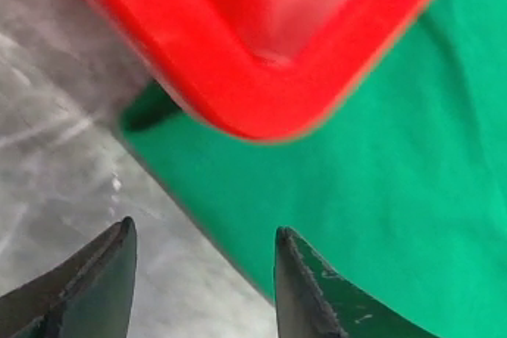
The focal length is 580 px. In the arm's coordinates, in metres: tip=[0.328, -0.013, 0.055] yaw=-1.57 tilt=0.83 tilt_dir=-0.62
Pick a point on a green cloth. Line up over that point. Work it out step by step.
Green cloth: at (501, 187)
Going straight down, the gripper lands at: (138, 197)
Gap right in the image ≈ 0.185 m
Gap up in the image ≈ -0.020 m
Image right, in the arm's axes = (cos(yaw), sin(yaw)) = (cos(-1.57), sin(-1.57)) = (0.001, -1.000)
Image up, in the arm's axes = (-sin(yaw), cos(yaw)) = (1.000, 0.001)
Move = gap right × image right + gap up × image up = 0.185 × (0.001, -1.000) + (-0.020) × (1.000, 0.001) = (-0.020, -0.185) m
Goal = tip + move = (0.328, -0.013) + (-0.020, -0.185) = (0.308, -0.198) m
Distance to move = √((-0.020)² + (-0.185)²) = 0.186 m
Already lined up (within 0.02 m)? 0.186 ≥ 0.02, so no
